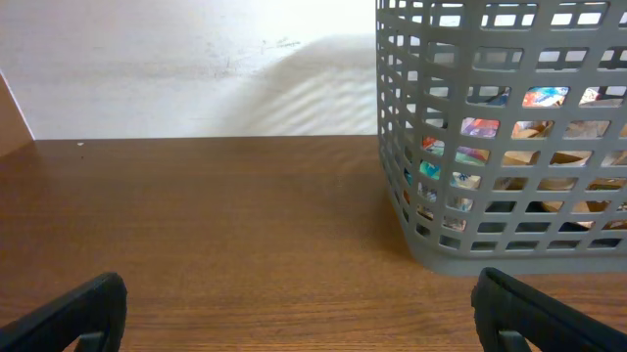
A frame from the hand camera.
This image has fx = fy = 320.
<question>Depth of the white wall at (196, 67) from the viewer? A rough figure will do.</question>
<answer>It's about 56 centimetres away.</answer>
<question>distance the surface at (458, 155) and the white wall at (196, 67)
A rough figure will do.</question>
<answer>It's about 49 centimetres.</answer>
<question>So how far away from us is the surface at (526, 34) in this picture? A rough figure will do.</question>
<answer>Roughly 17 centimetres.</answer>
<question>Tell me the distance between the surface at (526, 34) and the surface at (455, 261). A rough figure will do.</question>
<answer>Approximately 20 centimetres.</answer>
<question>The surface at (289, 327) vs the surface at (572, 173), which is nearer the lens?</question>
<answer>The surface at (572, 173) is closer to the camera.</answer>
<question>What depth does the camera see the surface at (250, 130) at? A rough figure will do.</question>
<answer>Looks like 62 centimetres.</answer>
